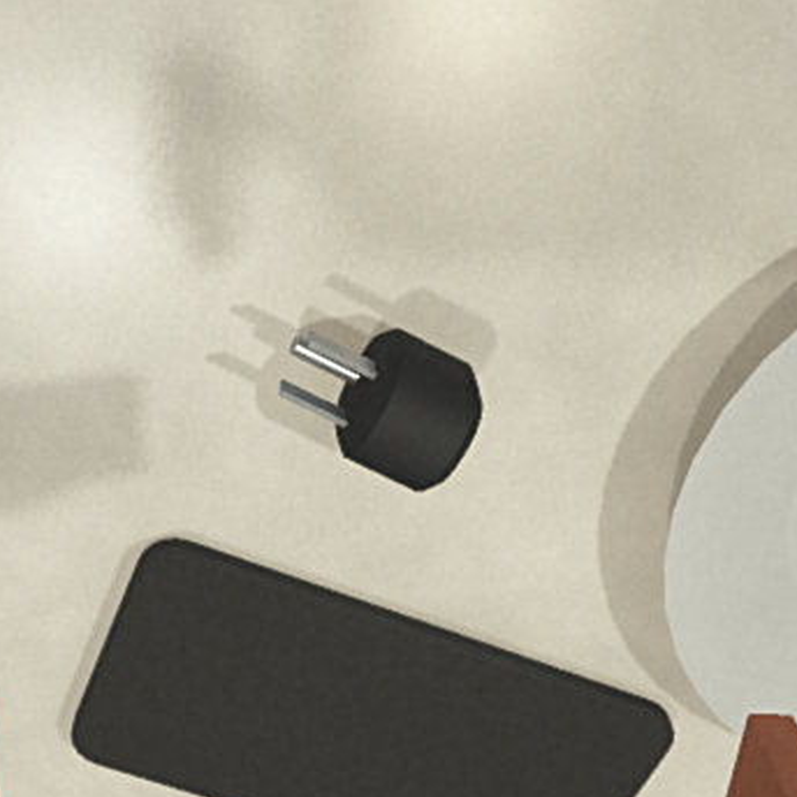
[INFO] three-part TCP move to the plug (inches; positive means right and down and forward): (0.4, -0.2, 4.2)
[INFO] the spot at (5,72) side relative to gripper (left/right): left
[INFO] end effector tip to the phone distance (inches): 6.5
